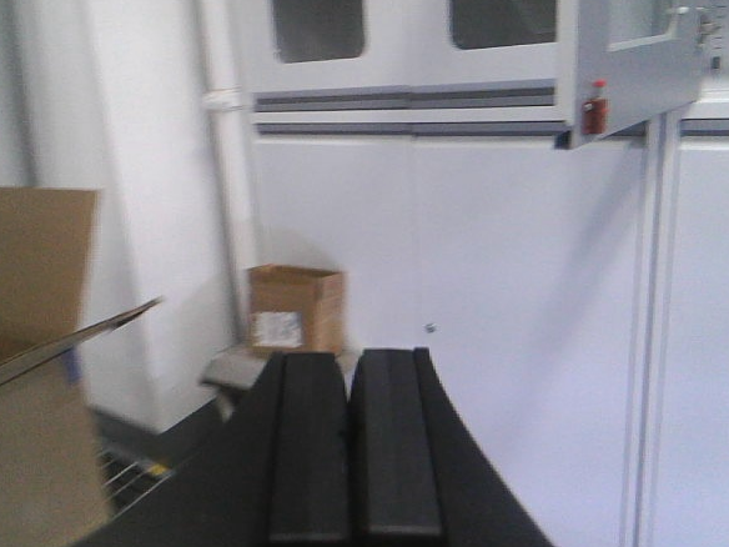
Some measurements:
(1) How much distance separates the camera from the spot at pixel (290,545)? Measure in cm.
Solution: 7.2 cm
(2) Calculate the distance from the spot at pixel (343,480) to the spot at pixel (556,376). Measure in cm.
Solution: 119.0 cm
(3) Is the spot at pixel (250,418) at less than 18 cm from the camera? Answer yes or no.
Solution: Yes
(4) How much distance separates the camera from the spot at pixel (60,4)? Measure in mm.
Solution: 1299 mm
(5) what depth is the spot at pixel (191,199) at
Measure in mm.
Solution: 1567 mm
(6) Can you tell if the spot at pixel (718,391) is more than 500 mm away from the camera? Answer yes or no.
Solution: Yes
